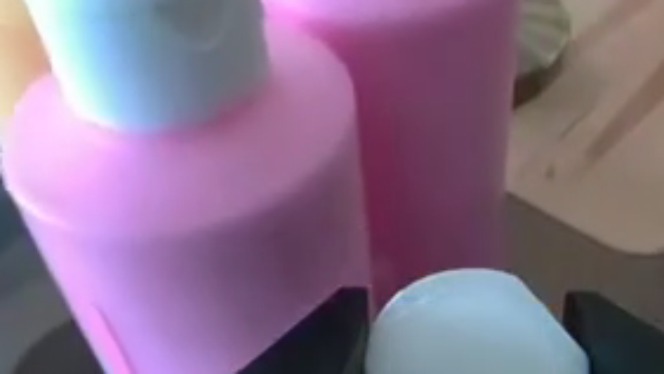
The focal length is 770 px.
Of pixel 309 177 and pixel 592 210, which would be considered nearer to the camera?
pixel 309 177

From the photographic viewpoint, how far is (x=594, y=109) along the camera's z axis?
31.5 cm

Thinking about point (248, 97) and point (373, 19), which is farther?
point (373, 19)

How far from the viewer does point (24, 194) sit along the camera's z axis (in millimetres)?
103

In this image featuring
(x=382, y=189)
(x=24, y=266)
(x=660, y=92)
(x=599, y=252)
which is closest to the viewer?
(x=382, y=189)

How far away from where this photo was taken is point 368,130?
0.138 metres

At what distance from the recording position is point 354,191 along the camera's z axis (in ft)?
0.364

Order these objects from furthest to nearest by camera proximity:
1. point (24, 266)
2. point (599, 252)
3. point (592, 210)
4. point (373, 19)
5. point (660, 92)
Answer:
point (660, 92)
point (592, 210)
point (24, 266)
point (599, 252)
point (373, 19)

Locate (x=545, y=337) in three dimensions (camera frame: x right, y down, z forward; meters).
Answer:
(0.025, 0.018, 0.089)

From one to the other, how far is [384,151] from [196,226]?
53mm

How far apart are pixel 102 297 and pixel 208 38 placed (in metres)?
0.042

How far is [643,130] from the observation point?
0.990 ft

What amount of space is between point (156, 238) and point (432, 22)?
0.189 ft

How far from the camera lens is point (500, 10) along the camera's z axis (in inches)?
5.22

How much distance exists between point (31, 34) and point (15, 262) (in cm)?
14.2

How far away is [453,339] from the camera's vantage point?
91 millimetres

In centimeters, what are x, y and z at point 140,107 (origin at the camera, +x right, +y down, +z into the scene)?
(-2.2, -0.9, 9.2)

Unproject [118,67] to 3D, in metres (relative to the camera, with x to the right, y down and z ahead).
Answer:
(-0.024, -0.013, 0.088)

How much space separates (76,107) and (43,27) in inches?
0.46

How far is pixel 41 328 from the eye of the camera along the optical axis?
0.252 metres

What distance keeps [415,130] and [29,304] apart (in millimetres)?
166

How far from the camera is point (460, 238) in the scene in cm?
16.2

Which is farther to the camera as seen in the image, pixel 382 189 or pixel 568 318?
pixel 382 189
